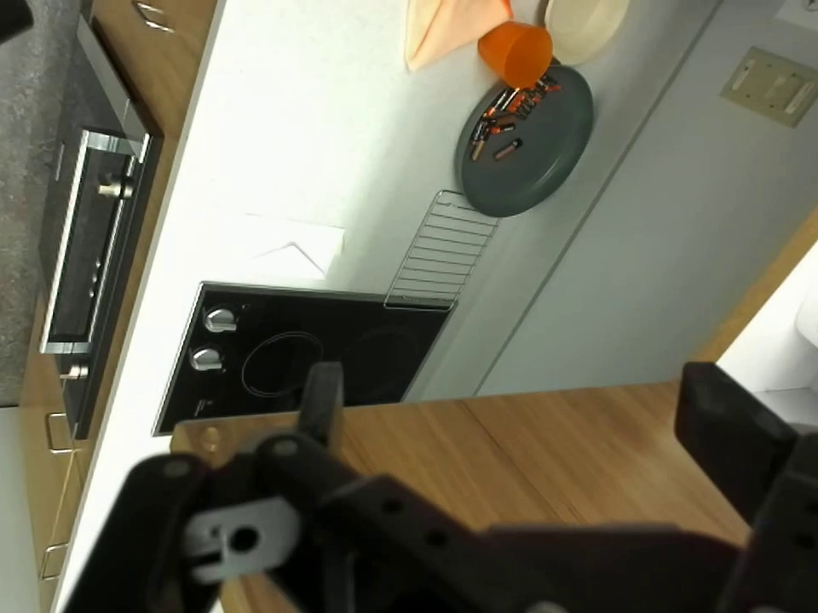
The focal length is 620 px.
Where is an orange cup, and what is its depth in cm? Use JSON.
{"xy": [515, 45], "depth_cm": 81.2}
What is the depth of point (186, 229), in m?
0.810
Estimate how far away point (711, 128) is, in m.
0.897
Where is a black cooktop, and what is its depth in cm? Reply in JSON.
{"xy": [266, 330], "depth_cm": 98.2}
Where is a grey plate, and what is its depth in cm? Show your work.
Pixel: (508, 184)
Edge pixels: (466, 196), (584, 79)
Apparent size = √((584 − 466)² + (196 − 79)²) = 166 px
Real size ≈ 25.2 cm
Distance = focal length × real size / apparent size = 620 × 25.2 / 166 = 94.1 cm
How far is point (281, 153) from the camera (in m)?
0.808
